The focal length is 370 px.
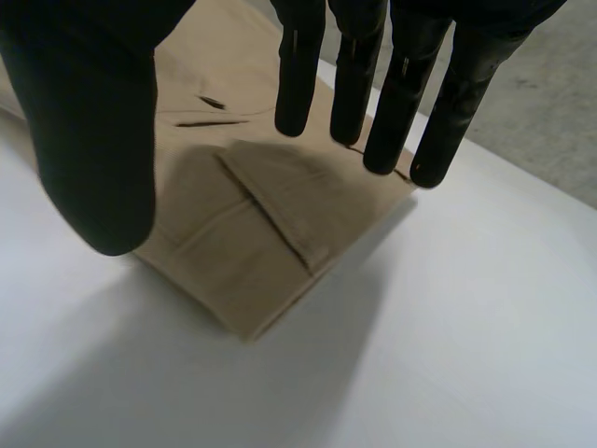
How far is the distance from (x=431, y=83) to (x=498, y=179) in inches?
7.97

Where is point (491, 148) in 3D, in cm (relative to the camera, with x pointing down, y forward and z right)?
(-11.8, 59.9, 32.1)

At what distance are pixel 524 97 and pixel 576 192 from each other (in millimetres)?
174

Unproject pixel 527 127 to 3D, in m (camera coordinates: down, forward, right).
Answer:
(-0.146, 0.568, 0.362)

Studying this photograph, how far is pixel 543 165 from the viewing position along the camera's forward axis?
1.902 feet

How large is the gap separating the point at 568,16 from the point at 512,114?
0.137 meters

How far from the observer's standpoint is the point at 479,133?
59.7 centimetres

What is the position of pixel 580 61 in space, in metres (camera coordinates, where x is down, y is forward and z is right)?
(-0.224, 0.511, 0.400)

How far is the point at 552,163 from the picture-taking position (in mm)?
573

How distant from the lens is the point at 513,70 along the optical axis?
0.546 metres

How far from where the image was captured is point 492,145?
59.8cm

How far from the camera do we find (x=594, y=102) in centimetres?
52.2

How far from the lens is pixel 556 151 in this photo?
1.855 ft

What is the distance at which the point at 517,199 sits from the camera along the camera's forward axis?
45.7 cm

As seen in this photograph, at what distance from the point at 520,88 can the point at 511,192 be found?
0.194 metres

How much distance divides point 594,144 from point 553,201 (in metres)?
0.124

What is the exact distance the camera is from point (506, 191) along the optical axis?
1.512 ft
